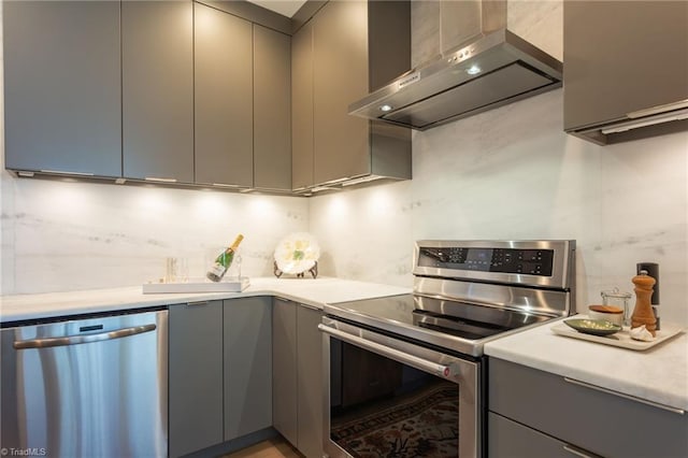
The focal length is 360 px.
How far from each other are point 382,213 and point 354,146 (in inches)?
19.1

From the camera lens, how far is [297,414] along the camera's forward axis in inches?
71.0

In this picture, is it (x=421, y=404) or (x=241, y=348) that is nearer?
(x=421, y=404)

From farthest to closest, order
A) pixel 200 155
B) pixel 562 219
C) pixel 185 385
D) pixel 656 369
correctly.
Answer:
pixel 200 155
pixel 185 385
pixel 562 219
pixel 656 369

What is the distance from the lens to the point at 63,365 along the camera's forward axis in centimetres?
150

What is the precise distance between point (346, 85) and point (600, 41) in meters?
1.20

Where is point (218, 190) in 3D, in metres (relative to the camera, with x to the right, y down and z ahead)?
(-0.86, -0.26, 2.49)

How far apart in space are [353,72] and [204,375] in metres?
1.75

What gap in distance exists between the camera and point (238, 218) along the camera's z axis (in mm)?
2584

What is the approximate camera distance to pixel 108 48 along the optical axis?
1.87 metres

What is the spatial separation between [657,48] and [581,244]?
67 centimetres

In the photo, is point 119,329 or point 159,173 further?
point 159,173

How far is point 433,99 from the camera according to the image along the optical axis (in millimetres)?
1565

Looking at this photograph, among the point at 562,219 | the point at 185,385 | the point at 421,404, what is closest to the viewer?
the point at 421,404

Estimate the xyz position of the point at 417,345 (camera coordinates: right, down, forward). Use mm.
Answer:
(236, 374, 1160)

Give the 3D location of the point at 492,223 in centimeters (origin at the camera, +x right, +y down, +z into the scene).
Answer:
(68, -3, 165)

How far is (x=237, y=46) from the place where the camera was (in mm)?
2283

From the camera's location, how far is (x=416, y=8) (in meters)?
2.00

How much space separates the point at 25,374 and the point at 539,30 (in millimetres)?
2506

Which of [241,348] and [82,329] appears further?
[241,348]

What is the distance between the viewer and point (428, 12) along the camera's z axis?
1.93 m

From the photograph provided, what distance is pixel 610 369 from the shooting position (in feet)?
2.60

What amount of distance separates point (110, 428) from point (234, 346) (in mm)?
610
